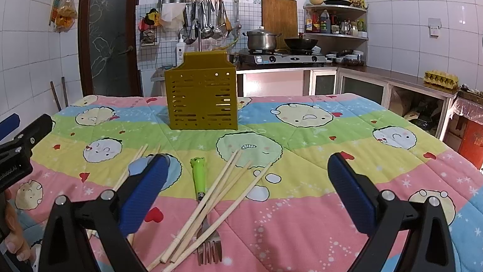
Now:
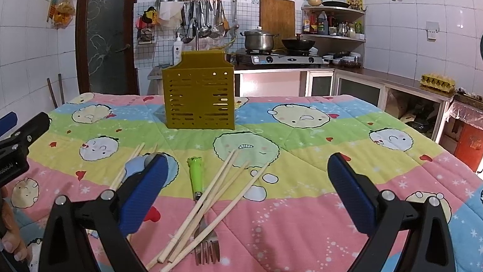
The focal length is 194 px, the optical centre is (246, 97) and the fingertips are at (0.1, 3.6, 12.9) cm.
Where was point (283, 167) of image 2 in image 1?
[286, 167]
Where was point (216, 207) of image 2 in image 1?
[219, 207]
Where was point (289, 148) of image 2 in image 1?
[292, 148]
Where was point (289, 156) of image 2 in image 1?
[292, 156]
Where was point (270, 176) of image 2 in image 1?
[273, 176]
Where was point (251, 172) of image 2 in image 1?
[254, 172]
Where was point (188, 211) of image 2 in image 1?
[190, 211]
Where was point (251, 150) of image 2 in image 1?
[254, 151]
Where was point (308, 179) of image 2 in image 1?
[311, 179]
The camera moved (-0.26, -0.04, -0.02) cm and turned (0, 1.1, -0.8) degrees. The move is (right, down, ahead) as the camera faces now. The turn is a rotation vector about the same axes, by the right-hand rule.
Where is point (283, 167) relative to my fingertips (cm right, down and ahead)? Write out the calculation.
In image 1: (286, 167)
Lens distortion: small
Without the rotation = (286, 167) rotated by (0, -1.1, 0.8) degrees = (281, 167)
Shift in x = 281 - 283 = -2 px, too small to triangulate
Depth by eye ≈ 27.5 cm
Right of the camera ≈ 5.6 cm
Down from the camera ≈ 10.5 cm
From the fingertips = (right, down, depth) - fingertips = (5.6, 10.5, 27.5) - (0.1, 3.6, 12.9) = (5.5, 6.9, 14.6) cm
Between the fingers? no
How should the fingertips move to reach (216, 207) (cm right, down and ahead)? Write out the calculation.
In image 1: (219, 207)
Lens distortion: too large to triangulate
Depth by eye ≈ 19.7 cm
Right of the camera ≈ -3.5 cm
Down from the camera ≈ 12.7 cm
From the fingertips = (right, down, depth) - fingertips = (-3.5, 12.7, 19.7) - (0.1, 3.6, 12.9) = (-3.6, 9.1, 6.8) cm
Between the fingers? no
